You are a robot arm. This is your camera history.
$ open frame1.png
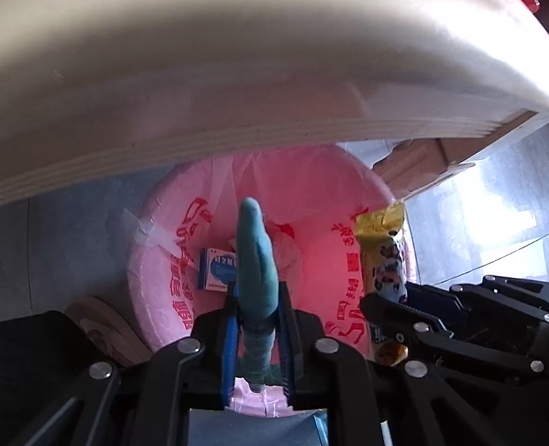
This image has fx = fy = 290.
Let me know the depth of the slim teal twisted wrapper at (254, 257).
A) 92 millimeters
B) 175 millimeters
A
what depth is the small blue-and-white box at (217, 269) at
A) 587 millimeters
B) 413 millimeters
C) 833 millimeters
B
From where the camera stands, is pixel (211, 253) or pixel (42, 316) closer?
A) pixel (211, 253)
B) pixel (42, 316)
B
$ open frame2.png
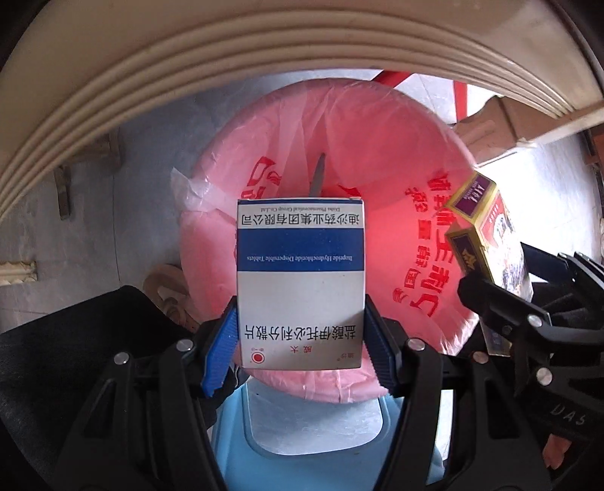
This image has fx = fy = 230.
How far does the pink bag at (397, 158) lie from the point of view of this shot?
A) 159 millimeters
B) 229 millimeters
B
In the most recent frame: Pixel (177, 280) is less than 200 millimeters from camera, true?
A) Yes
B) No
B
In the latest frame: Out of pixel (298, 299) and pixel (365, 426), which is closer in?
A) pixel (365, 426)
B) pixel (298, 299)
B
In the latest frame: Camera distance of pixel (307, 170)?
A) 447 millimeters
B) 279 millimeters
B
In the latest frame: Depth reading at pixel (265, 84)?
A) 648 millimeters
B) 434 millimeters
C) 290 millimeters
B
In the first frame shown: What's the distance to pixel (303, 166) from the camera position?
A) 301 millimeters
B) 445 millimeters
A
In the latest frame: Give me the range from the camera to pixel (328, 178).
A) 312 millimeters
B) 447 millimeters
A
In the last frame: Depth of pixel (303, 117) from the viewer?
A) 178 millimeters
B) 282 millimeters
A
